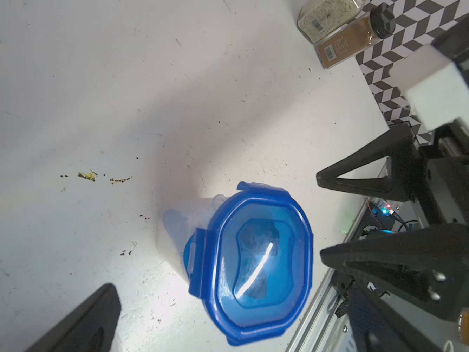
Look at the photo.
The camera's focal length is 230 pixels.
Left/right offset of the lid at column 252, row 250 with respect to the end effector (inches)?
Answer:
0.7 inches right
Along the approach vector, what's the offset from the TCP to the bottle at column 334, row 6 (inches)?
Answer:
approximately 13.3 inches
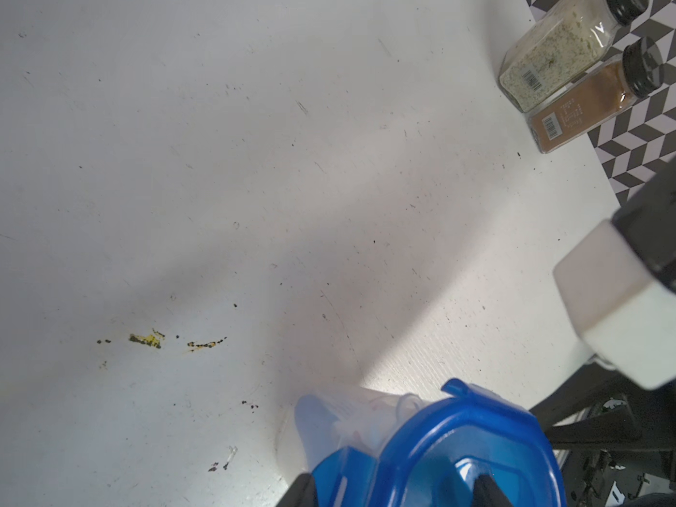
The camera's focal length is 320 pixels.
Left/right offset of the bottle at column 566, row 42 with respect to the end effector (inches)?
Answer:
6.4 inches right
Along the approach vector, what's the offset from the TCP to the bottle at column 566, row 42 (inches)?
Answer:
approximately 11.3 inches
